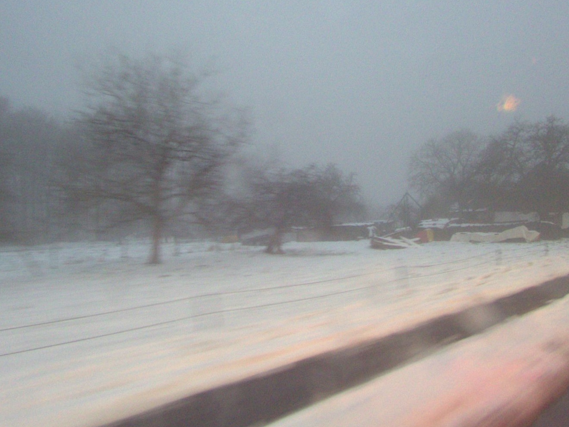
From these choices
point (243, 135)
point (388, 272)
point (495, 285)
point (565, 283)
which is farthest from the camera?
point (243, 135)

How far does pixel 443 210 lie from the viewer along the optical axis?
51.2 meters

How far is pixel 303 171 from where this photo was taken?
2501 centimetres

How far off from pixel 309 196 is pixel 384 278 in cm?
1418

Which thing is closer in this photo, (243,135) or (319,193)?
(243,135)

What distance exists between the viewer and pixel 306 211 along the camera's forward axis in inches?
927

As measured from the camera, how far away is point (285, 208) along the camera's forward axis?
77.3 ft

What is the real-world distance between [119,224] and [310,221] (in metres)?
10.9

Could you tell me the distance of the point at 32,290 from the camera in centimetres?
1100

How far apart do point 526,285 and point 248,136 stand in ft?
38.4

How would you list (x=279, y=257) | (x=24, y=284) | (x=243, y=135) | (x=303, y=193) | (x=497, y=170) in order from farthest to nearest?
(x=497, y=170) → (x=303, y=193) → (x=279, y=257) → (x=243, y=135) → (x=24, y=284)

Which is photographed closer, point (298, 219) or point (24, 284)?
point (24, 284)

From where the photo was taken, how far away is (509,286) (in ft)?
25.4

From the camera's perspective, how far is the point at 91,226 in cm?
1525

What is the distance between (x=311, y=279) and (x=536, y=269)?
15.8ft

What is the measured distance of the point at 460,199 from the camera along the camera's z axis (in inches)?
1583

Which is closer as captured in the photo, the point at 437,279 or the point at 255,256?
the point at 437,279

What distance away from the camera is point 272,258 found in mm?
19726

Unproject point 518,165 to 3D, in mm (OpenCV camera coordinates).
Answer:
(19562, -3885, 37357)

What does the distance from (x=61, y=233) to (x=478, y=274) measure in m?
14.5

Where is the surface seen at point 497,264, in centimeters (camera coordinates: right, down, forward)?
(502, 116, 1052)

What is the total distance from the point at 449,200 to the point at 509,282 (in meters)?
39.7

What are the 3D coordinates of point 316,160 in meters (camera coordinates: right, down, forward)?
(1.83, -2.98, 25.13)
